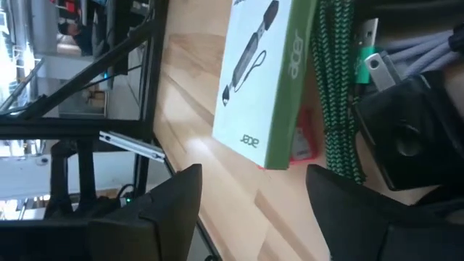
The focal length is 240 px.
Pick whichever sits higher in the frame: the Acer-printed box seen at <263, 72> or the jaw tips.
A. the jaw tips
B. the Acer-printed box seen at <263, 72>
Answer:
B
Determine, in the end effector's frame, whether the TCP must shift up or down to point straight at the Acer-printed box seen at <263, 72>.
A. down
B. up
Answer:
B
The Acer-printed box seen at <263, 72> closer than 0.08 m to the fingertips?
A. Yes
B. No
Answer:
A
